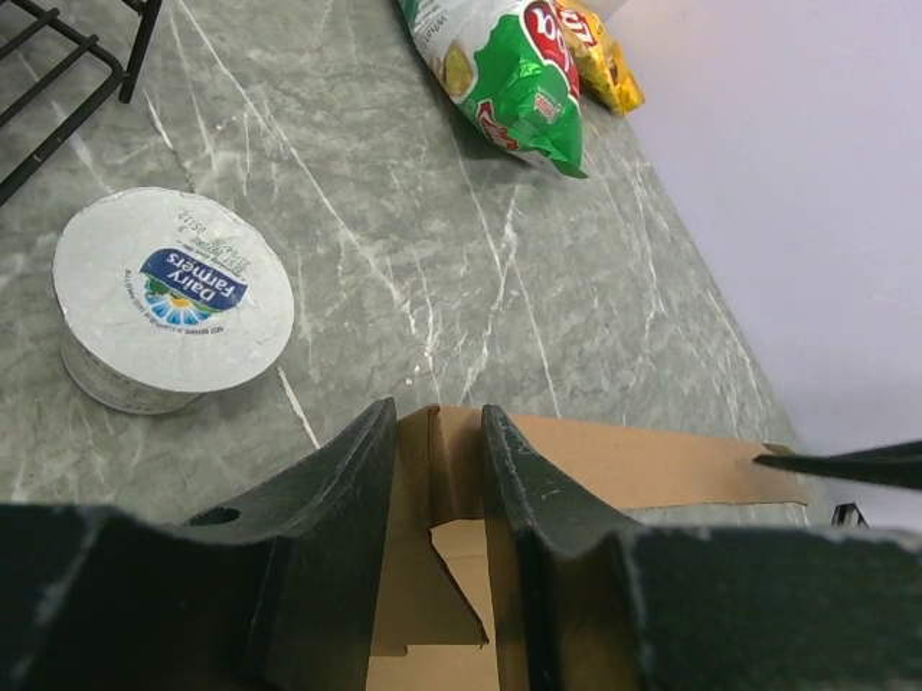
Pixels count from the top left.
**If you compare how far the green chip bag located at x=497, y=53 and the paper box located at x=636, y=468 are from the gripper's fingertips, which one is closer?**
paper box

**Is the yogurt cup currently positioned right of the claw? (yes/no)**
no

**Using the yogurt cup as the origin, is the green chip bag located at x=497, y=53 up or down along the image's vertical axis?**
up

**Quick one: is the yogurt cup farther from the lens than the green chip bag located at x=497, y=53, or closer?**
closer

